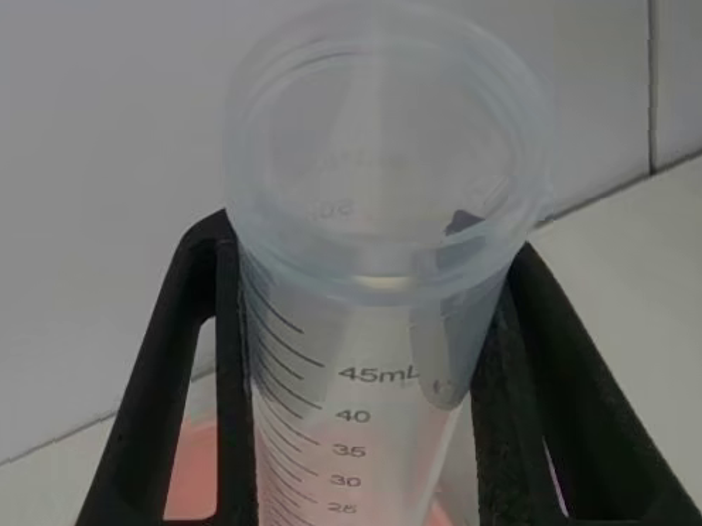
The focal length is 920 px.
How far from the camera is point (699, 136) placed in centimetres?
40.9

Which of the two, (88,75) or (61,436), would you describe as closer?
(88,75)

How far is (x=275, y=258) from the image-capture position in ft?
0.329

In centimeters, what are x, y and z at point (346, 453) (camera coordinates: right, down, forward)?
(-0.1, 2.6, 12.3)

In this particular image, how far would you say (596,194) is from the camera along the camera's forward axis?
415 mm

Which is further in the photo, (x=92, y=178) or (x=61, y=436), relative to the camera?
(x=61, y=436)

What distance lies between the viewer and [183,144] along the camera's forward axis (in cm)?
30.4

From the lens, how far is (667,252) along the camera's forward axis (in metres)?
0.390

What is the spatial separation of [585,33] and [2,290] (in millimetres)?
230

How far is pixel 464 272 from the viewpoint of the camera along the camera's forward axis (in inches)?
3.96

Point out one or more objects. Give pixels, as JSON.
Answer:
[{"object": "clear graduated test tube", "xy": [368, 332]}]

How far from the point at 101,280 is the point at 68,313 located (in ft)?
0.068

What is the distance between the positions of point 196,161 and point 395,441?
8.19 inches

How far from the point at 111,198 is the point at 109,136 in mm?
28

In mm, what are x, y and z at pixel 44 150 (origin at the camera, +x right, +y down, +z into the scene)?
(-98, -36, 284)

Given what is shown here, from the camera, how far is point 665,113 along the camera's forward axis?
387 mm

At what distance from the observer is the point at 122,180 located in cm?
30.6
